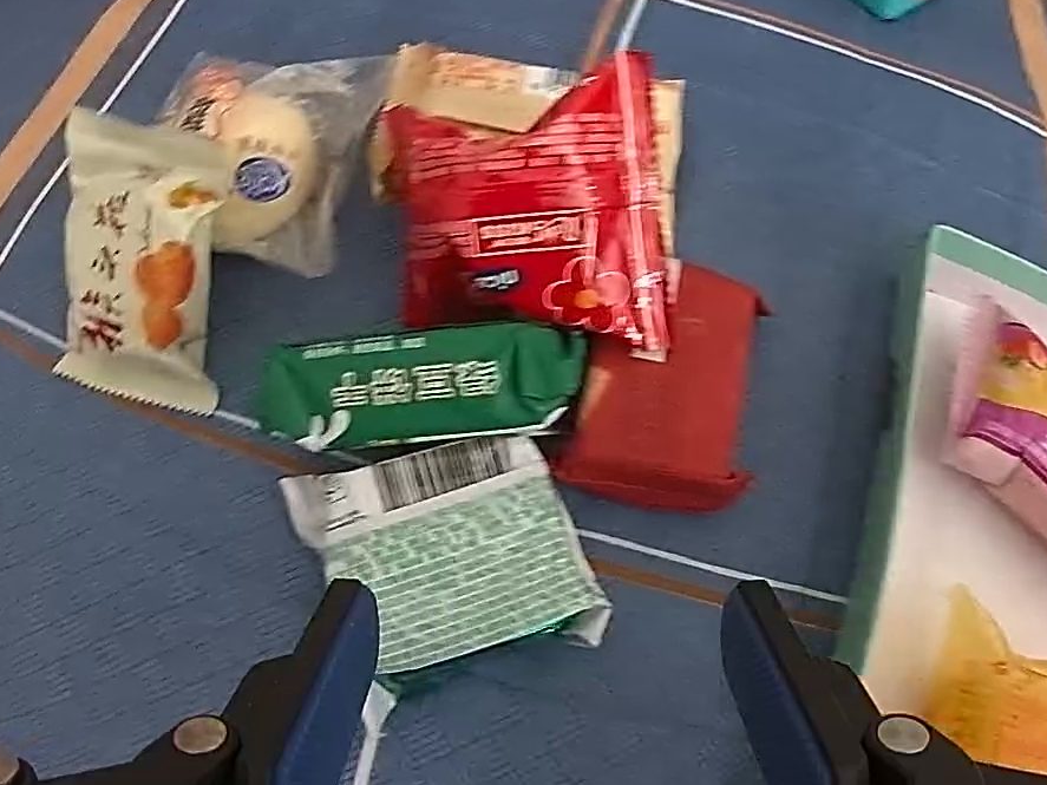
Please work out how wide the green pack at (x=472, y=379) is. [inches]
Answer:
1 in
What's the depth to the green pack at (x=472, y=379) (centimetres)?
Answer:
16 cm
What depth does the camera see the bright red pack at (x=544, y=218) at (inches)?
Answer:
6 in
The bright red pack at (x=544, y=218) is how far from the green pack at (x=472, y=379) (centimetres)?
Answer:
4 cm
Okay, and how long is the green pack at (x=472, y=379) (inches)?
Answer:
3 in
